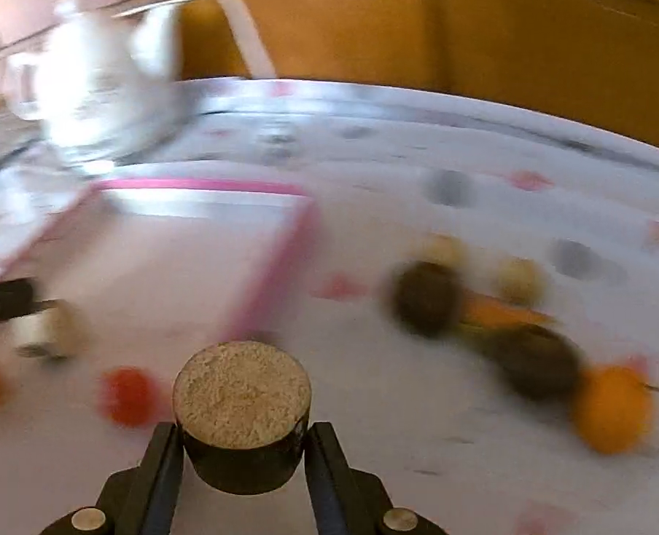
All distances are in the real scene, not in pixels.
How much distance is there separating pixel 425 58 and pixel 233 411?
41.9cm

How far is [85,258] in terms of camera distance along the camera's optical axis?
29.6 centimetres

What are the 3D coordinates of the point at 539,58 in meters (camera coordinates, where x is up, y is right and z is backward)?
(0.201, 0.210, -0.364)

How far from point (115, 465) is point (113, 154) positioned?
35.0 cm

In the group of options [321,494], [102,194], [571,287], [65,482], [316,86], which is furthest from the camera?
[316,86]

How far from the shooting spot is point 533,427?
0.184 metres

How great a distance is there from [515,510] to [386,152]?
0.297 metres

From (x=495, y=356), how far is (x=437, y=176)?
0.512ft

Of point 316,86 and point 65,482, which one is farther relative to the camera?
point 316,86

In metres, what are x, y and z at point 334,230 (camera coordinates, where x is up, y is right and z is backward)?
(0.024, 0.003, -0.294)

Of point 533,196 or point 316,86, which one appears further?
point 316,86

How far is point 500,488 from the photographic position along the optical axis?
16.3 centimetres

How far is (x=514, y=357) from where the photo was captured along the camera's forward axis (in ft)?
0.620

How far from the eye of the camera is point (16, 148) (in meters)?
0.543

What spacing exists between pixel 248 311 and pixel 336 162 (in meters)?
0.185

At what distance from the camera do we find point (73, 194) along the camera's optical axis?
383 mm

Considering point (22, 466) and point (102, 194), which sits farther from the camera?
point (102, 194)

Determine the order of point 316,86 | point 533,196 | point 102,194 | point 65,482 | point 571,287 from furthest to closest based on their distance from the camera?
point 316,86 > point 102,194 > point 533,196 > point 571,287 > point 65,482

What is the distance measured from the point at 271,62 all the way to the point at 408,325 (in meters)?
0.381

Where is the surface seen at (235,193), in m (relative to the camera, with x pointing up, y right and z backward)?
(0.051, -0.063, -0.297)

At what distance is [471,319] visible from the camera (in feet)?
0.719

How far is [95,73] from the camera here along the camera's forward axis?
14.35 inches

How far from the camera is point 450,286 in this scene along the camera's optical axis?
0.228 metres
